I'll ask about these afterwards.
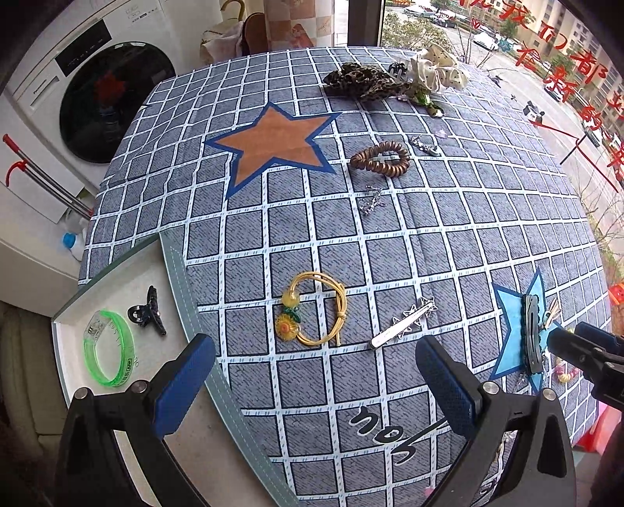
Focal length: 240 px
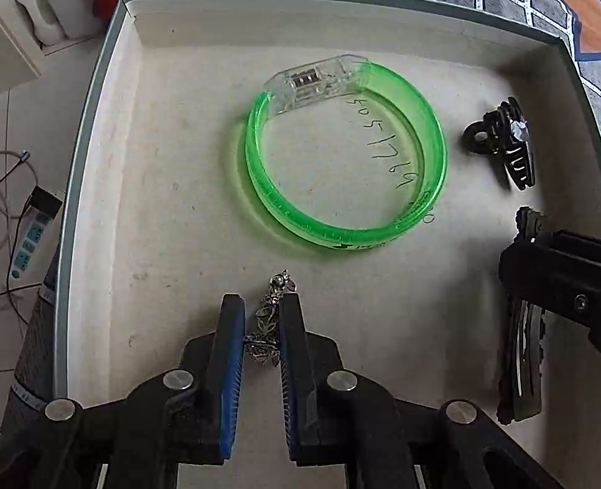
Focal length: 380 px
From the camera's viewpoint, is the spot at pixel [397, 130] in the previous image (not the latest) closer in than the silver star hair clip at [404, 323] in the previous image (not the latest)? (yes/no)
no

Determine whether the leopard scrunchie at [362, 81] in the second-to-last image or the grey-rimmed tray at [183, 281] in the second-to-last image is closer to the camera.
the grey-rimmed tray

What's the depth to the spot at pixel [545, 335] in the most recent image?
14.4 centimeters

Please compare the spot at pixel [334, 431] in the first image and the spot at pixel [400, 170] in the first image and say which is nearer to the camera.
the spot at pixel [334, 431] in the first image

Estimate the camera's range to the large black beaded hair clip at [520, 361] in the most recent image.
12.6 centimeters

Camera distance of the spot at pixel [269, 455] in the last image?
12.3 centimeters

